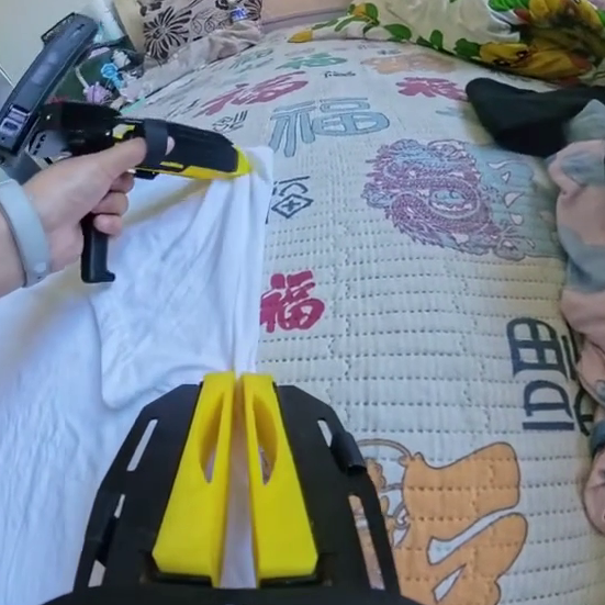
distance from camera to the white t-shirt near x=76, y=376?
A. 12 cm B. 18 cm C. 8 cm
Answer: B. 18 cm
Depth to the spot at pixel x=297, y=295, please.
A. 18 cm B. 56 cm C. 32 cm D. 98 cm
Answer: A. 18 cm
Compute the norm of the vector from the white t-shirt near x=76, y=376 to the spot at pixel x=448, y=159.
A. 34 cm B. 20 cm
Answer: A. 34 cm
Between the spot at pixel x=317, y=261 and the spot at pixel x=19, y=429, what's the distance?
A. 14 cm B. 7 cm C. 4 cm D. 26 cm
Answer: D. 26 cm
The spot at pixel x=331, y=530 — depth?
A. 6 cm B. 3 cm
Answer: A. 6 cm
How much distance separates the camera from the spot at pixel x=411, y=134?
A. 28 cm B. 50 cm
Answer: A. 28 cm
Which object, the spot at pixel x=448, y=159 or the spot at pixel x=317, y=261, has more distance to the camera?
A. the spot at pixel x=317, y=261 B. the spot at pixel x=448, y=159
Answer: B. the spot at pixel x=448, y=159
